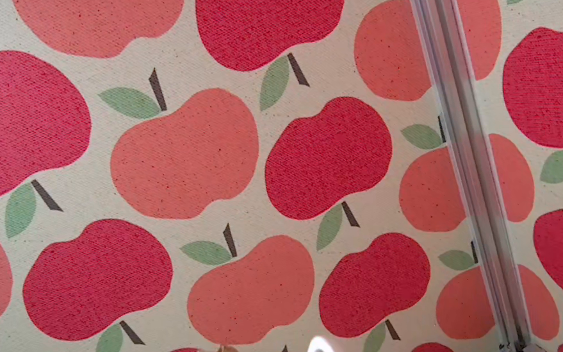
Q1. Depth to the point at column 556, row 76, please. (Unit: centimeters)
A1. Somewhere near 46.7 cm.

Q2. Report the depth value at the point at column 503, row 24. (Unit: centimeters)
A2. Depth: 50.6 cm.

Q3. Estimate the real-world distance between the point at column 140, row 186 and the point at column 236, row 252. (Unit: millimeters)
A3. 152 mm

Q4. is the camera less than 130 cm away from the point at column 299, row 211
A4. yes

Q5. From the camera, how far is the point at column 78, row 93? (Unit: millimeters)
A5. 507 mm or so.

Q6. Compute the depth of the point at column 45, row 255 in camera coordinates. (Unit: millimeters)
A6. The depth is 535 mm.

